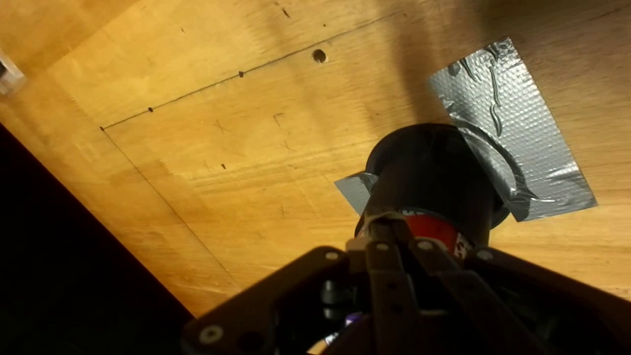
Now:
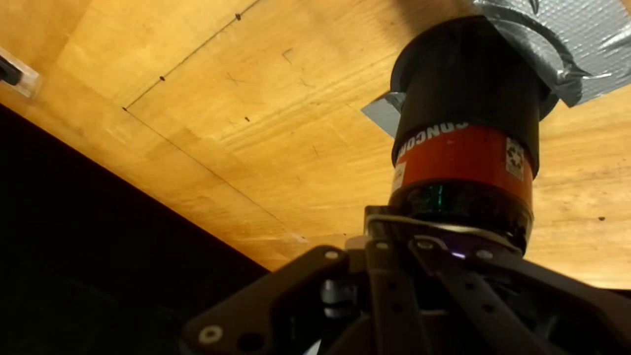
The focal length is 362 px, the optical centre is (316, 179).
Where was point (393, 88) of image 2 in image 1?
[368, 170]
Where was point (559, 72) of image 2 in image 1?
[512, 189]
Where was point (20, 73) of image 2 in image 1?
[5, 70]
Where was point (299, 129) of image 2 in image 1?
[271, 187]
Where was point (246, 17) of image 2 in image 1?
[248, 77]
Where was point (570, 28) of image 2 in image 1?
[525, 155]
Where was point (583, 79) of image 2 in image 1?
[532, 200]
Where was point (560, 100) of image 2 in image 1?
[510, 214]
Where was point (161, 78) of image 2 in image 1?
[150, 109]
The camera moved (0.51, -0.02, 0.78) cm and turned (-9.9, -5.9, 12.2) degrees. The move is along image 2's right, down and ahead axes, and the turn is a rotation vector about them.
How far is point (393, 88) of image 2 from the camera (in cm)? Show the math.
Match in image 1: (368, 170)
Lens distortion: small
Corrected for the turn = (368, 170) rotated by (9.9, 5.9, -12.2) degrees = (398, 91)
Disparity in x = 398 − 393 = 5 px, too small to triangulate
Depth by eye ≈ 26.4 cm
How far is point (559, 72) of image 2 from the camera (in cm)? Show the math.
Match in image 1: (512, 189)
Lens distortion: small
Corrected for the turn = (512, 189) rotated by (9.9, 5.9, -12.2) degrees = (558, 75)
Disparity in y = 75 − 72 = 3 px, too small to triangulate
Depth by eye ≈ 21.5 cm
